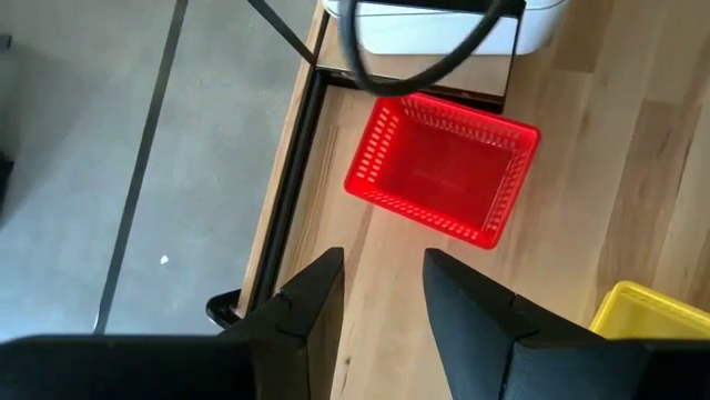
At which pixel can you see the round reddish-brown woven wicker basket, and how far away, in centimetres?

I'd need a view that shows the round reddish-brown woven wicker basket, and this one doesn't.

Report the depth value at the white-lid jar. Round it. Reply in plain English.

I can't tell, because I don't see any white-lid jar.

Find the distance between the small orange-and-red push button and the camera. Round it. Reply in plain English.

The camera can't see the small orange-and-red push button from here.

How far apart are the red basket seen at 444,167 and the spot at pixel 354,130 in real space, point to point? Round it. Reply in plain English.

The distance is about 11 cm.

